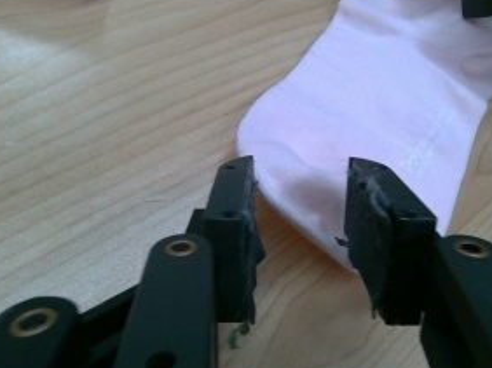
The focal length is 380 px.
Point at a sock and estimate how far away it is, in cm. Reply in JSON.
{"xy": [379, 100], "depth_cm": 16.7}
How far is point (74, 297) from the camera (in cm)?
9.5
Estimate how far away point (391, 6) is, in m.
0.203
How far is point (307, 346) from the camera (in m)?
0.105
